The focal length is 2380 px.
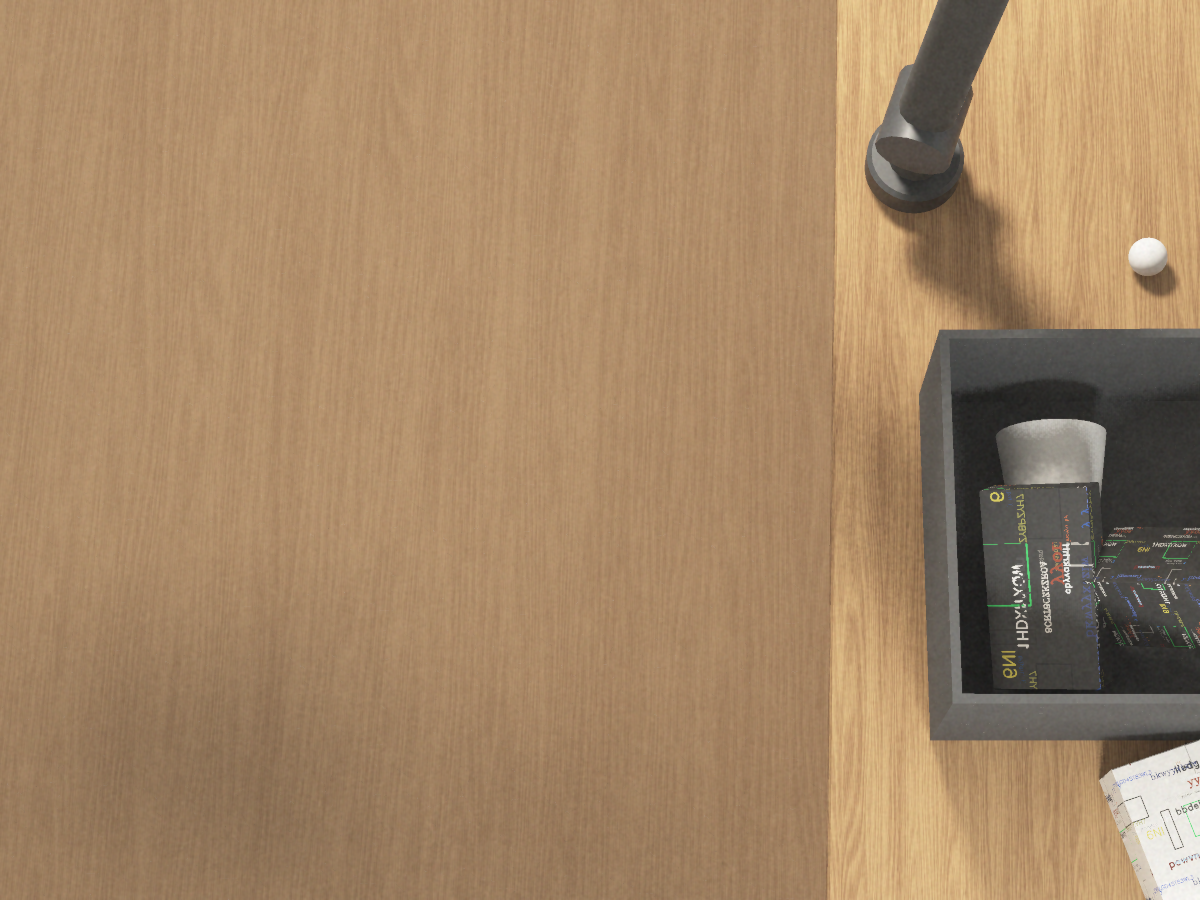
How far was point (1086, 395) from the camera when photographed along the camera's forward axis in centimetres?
202.7

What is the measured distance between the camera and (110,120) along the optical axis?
3040 mm

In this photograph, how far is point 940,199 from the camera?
81.91 inches

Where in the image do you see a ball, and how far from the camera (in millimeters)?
(1148, 256), 2048 millimeters

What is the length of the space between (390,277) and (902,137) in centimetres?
112.0

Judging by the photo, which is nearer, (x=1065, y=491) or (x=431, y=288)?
(x=1065, y=491)

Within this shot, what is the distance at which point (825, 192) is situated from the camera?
298.0 centimetres

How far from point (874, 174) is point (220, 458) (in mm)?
1117

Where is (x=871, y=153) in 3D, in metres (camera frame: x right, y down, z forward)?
(0.237, -0.259, 2.080)

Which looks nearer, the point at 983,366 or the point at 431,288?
the point at 983,366

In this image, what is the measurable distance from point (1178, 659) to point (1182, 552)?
161mm

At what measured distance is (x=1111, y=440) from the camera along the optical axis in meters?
2.03

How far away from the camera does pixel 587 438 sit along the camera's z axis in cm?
289.9

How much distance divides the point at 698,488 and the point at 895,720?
92.9 centimetres

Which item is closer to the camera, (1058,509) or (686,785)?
(1058,509)

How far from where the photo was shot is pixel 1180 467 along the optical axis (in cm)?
202.3

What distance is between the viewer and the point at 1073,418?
2.04 metres

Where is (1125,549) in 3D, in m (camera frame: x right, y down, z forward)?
(0.417, 0.079, 1.888)
